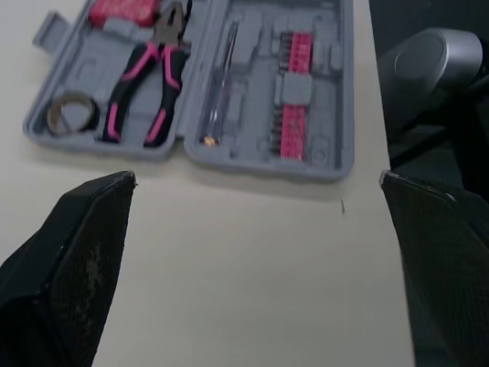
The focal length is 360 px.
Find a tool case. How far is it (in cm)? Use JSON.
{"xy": [270, 12], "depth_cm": 34.2}
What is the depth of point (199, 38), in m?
0.31
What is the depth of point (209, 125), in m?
0.27
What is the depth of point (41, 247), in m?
0.06
